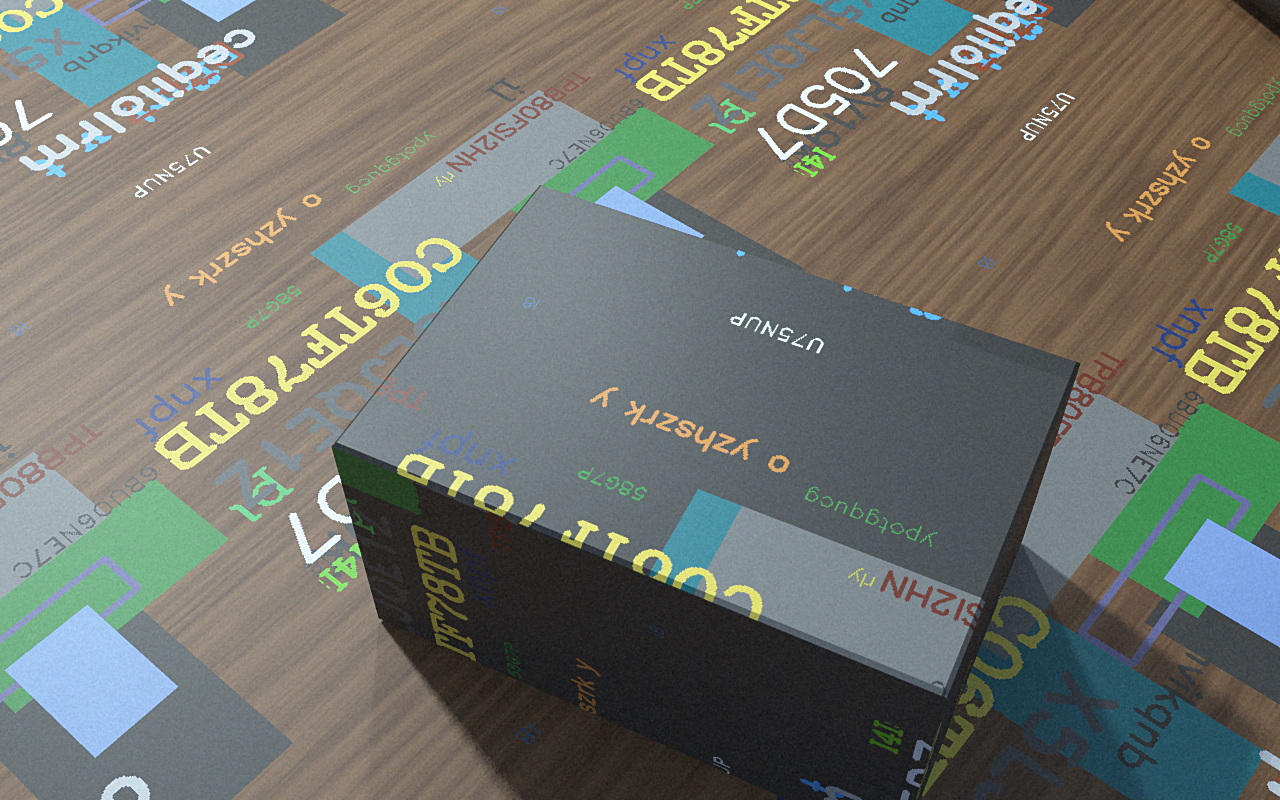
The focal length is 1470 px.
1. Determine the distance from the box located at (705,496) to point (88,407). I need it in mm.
It's about 170mm.
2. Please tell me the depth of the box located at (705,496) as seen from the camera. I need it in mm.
The box located at (705,496) sits about 256mm away.
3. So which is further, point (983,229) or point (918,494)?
Probably point (983,229).
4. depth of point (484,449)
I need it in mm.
263mm, roughly.
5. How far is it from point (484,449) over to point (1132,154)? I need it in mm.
228mm
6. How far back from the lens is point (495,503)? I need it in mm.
The camera is 255mm from point (495,503).
